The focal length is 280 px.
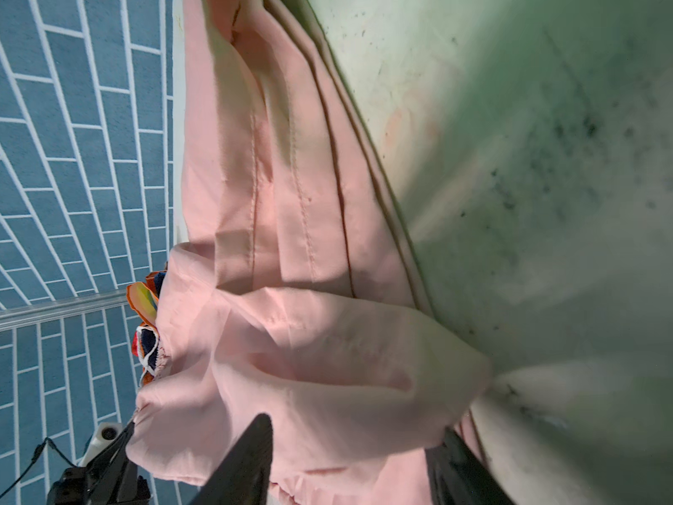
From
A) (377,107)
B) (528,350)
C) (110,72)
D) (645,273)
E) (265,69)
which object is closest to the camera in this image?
(645,273)

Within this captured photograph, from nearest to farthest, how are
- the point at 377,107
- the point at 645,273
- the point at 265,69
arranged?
1. the point at 645,273
2. the point at 377,107
3. the point at 265,69

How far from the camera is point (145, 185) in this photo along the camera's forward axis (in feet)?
1.887

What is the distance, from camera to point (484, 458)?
0.097m

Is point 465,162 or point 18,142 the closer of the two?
point 465,162

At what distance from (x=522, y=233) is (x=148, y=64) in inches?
21.10

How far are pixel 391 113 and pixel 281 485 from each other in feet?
0.763

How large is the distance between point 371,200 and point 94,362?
879mm

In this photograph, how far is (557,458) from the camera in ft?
0.253

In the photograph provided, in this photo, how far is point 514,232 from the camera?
0.079m

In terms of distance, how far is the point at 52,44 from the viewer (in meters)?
0.370

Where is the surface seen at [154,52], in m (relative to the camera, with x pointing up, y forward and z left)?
(0.265, 0.416, 0.258)

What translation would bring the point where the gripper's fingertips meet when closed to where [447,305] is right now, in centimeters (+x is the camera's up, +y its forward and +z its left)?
(3.5, 0.7, -3.9)

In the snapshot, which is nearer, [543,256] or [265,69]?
[543,256]

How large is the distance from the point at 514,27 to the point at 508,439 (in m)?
0.112

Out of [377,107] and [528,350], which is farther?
[377,107]

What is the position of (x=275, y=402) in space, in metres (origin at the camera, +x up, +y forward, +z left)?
(-0.053, 0.106, 0.023)

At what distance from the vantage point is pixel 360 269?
11.9cm

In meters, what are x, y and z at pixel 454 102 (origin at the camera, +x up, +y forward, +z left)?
(0.044, 0.089, -0.037)

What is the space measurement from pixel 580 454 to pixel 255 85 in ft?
0.587

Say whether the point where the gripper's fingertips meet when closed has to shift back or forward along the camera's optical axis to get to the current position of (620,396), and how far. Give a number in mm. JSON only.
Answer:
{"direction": "back", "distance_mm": 29}

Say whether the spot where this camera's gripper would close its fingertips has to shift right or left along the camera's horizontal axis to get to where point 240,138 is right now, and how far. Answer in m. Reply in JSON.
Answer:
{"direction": "left", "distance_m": 0.050}

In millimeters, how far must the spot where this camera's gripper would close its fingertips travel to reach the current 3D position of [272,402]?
29

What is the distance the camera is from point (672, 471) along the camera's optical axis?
0.059m

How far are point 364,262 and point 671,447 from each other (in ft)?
0.302

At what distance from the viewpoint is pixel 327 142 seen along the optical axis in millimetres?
124

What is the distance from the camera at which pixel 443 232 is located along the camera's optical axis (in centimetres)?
9.8
